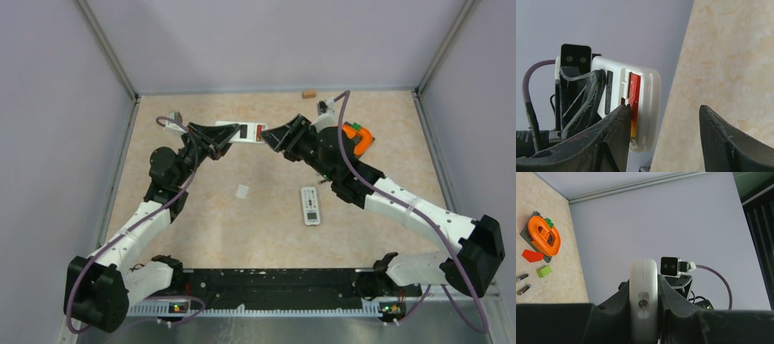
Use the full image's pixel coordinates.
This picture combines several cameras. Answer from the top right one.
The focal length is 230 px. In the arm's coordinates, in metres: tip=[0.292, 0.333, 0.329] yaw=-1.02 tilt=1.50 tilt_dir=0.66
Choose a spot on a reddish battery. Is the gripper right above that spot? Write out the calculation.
Reddish battery: pixel (634, 88)
Where the gripper would land: (664, 109)
Gap right in the picture ≈ 0.000 m
Gap up in the picture ≈ 0.008 m
Picture right, in the arm's axes = (cos(yaw), sin(yaw)) = (cos(-1.02), sin(-1.02)) = (0.523, -0.852)
Picture up, in the arm's axes = (-sin(yaw), cos(yaw)) = (0.852, 0.523)
Move = gap right × picture right + gap up × picture up = 0.000 × (0.523, -0.852) + 0.008 × (0.852, 0.523) = (0.007, 0.004) m
Goal = tip + move = (0.292, 0.333) + (0.007, 0.004) = (0.299, 0.337) m
Distance to move = √(0.007² + 0.004²) = 0.008 m
Lined up (within 0.02 m)? 0.008 < 0.02, so yes
